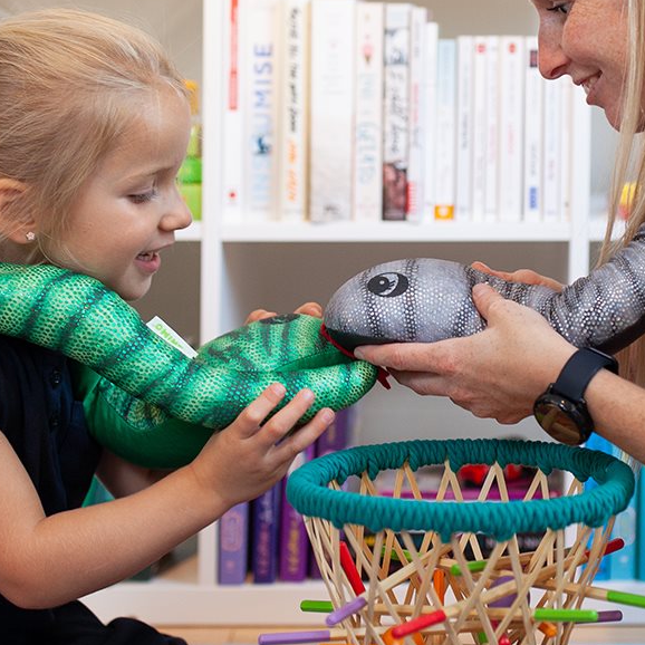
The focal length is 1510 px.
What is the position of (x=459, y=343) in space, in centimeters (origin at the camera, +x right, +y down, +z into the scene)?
(10, 2, 111)

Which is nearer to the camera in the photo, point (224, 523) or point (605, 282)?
point (605, 282)

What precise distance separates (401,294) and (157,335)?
0.23 meters

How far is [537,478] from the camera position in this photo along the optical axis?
1.15 meters

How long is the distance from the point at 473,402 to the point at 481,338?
5 centimetres

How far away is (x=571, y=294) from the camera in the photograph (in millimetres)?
1123

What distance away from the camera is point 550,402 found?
106 centimetres

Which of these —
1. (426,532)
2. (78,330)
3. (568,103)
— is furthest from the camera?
(568,103)

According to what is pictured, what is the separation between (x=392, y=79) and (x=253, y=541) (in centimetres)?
61

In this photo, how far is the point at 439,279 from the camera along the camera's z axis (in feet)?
3.75

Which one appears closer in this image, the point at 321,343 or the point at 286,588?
the point at 321,343

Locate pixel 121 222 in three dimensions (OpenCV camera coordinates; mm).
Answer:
(-163, -82, 1244)

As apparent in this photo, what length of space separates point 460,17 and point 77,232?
3.37ft

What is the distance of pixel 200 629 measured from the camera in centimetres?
188

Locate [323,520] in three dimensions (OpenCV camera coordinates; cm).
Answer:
(0, 13, 103)

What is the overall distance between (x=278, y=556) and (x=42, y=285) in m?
0.82

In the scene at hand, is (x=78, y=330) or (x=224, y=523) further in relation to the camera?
(x=224, y=523)

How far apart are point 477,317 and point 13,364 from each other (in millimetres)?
389

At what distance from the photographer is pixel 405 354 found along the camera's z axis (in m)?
1.13

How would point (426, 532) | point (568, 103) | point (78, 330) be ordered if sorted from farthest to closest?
1. point (568, 103)
2. point (78, 330)
3. point (426, 532)

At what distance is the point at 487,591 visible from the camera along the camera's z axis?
39.9 inches

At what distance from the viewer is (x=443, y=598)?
1.10 metres

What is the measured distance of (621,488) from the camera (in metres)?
1.03
